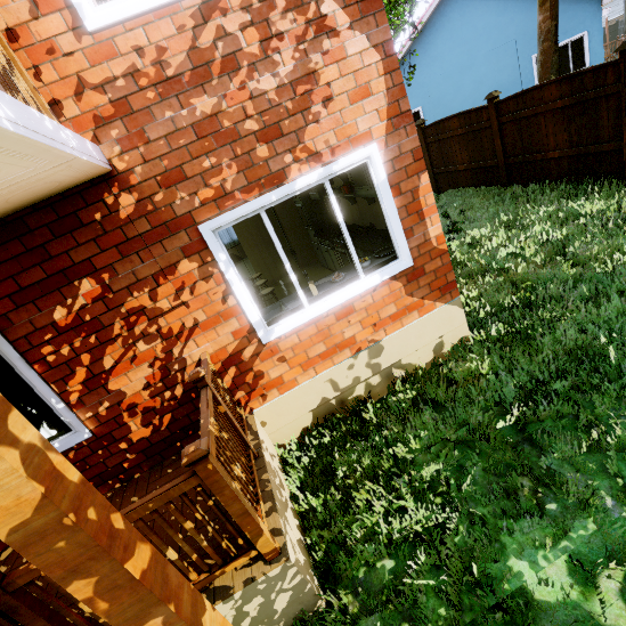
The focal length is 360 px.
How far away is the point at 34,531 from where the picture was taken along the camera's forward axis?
101 cm

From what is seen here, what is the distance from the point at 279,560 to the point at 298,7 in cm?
452

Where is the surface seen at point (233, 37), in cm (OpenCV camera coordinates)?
(-68, -237, 331)

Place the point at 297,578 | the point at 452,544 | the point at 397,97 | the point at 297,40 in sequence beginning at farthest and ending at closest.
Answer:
the point at 397,97 > the point at 297,40 > the point at 452,544 > the point at 297,578

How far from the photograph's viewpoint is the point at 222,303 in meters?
3.89

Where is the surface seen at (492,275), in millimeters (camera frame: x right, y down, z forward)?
(3098, -633, 6219)

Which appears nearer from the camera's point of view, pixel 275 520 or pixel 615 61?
pixel 275 520

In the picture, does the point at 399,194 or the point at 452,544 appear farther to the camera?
the point at 399,194

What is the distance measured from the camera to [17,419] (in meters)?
1.05

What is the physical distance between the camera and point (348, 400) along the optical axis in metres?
4.65

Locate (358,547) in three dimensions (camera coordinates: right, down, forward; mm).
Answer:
(390, 1991, 2967)

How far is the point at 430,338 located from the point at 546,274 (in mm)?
2440

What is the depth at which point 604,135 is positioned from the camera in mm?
7329

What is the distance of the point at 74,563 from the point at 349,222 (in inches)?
257

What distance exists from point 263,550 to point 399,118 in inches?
162

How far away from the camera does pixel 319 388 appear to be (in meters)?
4.49

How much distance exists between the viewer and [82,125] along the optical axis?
3186 millimetres

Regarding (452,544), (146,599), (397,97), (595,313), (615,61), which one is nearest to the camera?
(146,599)

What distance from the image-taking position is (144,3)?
3.07m

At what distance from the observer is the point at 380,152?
3920 mm

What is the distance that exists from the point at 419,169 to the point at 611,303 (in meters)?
3.05

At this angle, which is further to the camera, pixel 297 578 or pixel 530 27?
pixel 530 27

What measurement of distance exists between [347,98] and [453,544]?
4.13 meters
